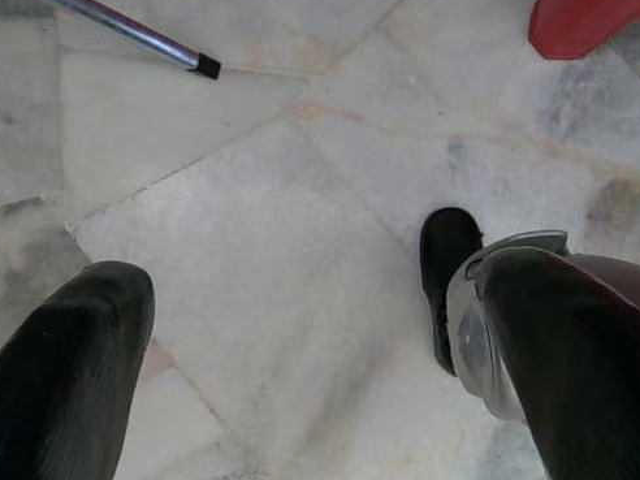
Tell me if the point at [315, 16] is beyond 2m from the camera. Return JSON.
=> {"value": false}
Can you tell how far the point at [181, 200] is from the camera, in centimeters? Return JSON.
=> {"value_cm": 65.3}
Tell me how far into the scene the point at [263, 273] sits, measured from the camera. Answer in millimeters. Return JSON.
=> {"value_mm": 645}
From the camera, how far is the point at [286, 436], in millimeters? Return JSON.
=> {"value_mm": 644}
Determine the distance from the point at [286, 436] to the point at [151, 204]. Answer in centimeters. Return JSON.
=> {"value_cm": 33.4}
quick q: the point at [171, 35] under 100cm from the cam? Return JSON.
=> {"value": true}
